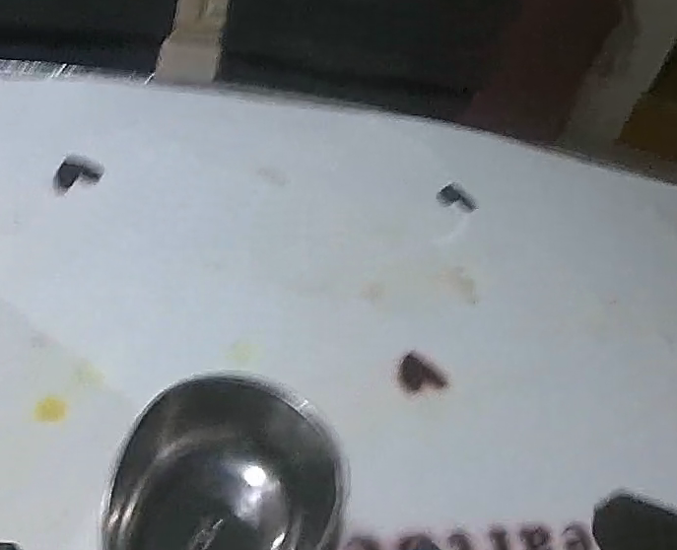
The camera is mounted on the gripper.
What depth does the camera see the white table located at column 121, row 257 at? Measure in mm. 371 millimetres
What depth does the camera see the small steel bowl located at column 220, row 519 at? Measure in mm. 270 millimetres
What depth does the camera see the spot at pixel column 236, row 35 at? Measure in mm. 831 millimetres
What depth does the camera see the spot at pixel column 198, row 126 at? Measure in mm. 472 millimetres
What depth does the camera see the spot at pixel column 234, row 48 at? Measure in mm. 843 millimetres
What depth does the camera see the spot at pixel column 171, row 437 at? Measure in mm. 262 millimetres
